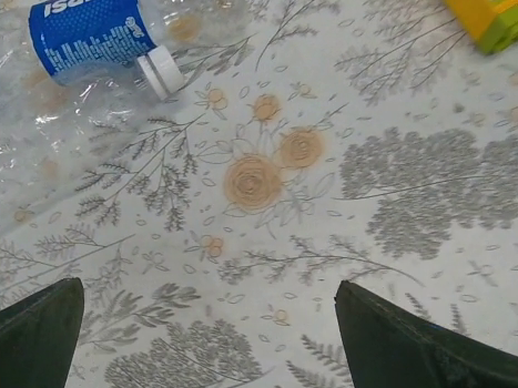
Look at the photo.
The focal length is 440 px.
Would pulling the blue label near x=91, y=24 to the left bring it closer to the centre of the photo?
(1) no (2) yes
(1) no
If the image is covered over from the top downward, is the white cap near x=160, y=69 hidden before the bottle near x=14, y=162?
(1) yes (2) no
(1) yes
Which way does the white cap near x=160, y=69 slide in the picture if it's pulled toward the bottle near x=14, y=162, right or left?
(1) right (2) left
(2) left
Seen from the camera, is the motion left or right when the hand shifts sideways from where the white cap near x=160, y=69 is to where the bottle near x=14, y=162 is?
(1) right (2) left
(2) left
If your backpack had only a little room left, which would be harder to squeeze in: the blue label near x=91, y=24 or the bottle near x=14, y=162?
(1) the bottle (2) the blue label
(1) the bottle
To describe the blue label near x=91, y=24 compared to the bottle near x=14, y=162 in real life, which word is inaccurate, smaller or bigger?
(1) smaller (2) bigger
(2) bigger
